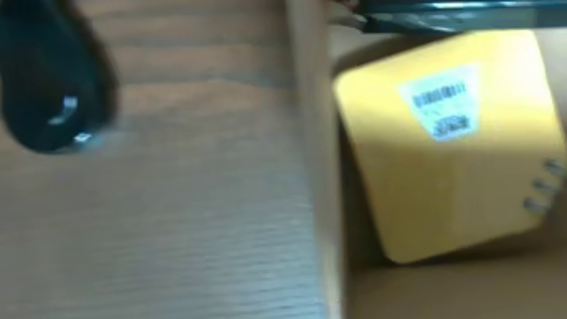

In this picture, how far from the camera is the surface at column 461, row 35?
about 0.206 m
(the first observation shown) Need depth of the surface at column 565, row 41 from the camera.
about 0.213 m
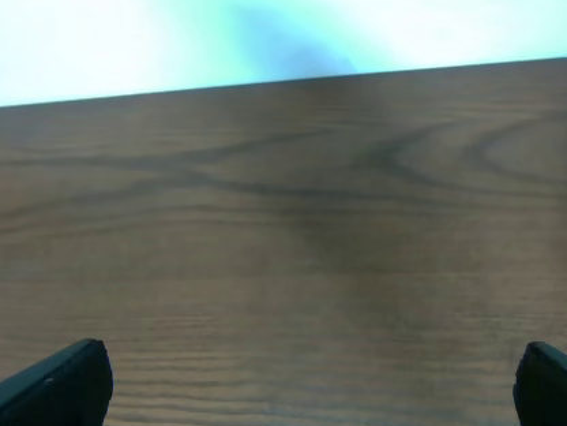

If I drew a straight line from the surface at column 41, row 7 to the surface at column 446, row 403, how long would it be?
about 0.471 m
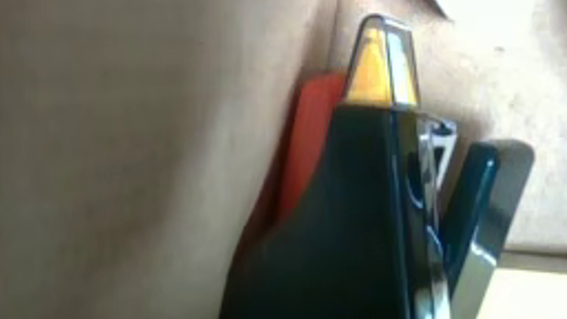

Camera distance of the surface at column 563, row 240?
about 0.132 m
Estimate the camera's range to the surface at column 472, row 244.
about 0.116 m
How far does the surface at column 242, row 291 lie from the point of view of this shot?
about 0.114 m
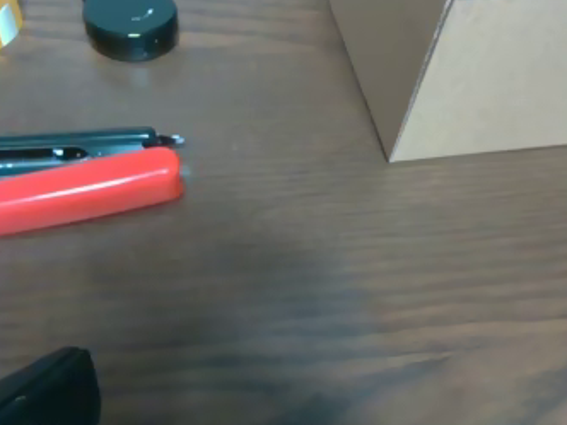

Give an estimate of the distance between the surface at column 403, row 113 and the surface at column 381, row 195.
about 0.040 m
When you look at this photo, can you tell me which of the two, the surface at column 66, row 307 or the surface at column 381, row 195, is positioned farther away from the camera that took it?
the surface at column 381, row 195
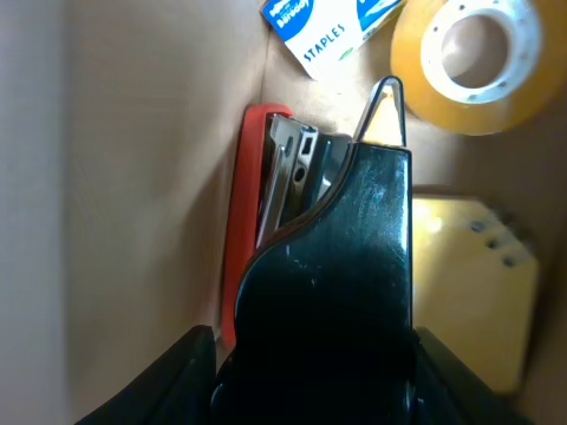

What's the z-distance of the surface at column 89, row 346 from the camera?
about 0.095 m
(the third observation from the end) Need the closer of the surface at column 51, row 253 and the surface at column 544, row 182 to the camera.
the surface at column 51, row 253
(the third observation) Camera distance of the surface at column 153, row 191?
about 0.092 m
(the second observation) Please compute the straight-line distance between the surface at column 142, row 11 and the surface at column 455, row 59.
about 0.300 m
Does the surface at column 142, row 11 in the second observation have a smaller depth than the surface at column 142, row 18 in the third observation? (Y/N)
N
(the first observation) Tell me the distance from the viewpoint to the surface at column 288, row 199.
about 0.233 m
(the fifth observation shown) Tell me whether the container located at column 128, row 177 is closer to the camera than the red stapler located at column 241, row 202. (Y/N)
Y
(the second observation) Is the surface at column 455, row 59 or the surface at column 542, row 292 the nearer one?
the surface at column 542, row 292
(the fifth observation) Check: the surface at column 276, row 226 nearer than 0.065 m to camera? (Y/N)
N
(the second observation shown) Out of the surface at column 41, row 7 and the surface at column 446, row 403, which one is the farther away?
the surface at column 41, row 7
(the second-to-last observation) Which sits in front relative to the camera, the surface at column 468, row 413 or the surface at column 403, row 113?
the surface at column 468, row 413
